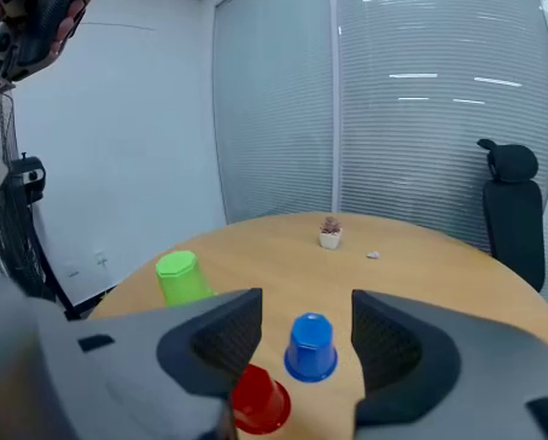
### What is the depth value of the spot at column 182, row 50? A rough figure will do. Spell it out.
One hundred twelve centimetres.

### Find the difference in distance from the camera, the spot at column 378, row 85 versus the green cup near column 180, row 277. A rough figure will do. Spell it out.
Forty-two centimetres.

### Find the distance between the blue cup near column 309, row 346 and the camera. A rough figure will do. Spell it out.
Eighteen centimetres.

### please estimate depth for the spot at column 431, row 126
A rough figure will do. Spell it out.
Fifty-four centimetres.

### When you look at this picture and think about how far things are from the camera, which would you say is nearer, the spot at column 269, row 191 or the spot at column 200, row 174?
The spot at column 269, row 191.

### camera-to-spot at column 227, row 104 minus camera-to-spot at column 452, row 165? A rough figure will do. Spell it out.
Seventy-two centimetres.

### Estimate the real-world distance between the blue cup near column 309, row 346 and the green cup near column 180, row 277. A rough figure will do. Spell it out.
Sixteen centimetres.

